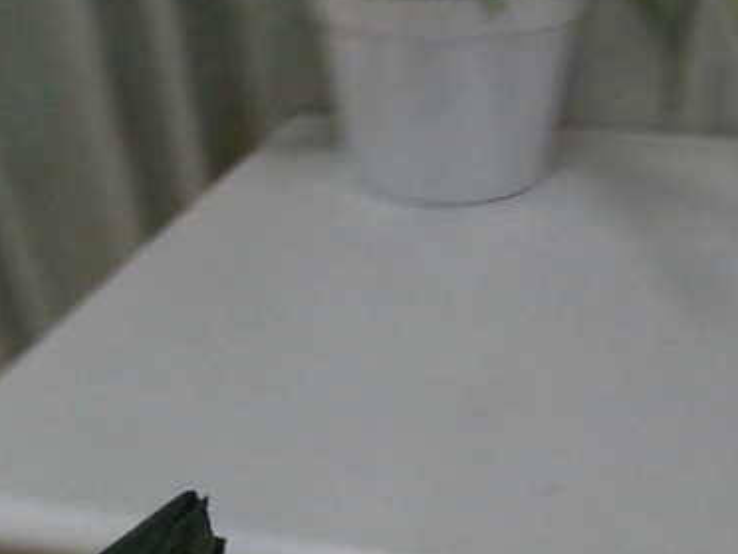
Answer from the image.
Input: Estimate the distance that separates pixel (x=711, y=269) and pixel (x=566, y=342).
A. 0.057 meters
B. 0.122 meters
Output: B
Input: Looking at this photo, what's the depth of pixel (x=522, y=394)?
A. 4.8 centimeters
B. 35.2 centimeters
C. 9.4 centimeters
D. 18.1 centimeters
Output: B
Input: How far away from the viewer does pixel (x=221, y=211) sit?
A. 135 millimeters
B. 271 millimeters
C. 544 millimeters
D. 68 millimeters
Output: C
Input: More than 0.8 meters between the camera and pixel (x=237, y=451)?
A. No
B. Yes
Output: A
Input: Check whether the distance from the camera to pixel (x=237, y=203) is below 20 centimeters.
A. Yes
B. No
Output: B
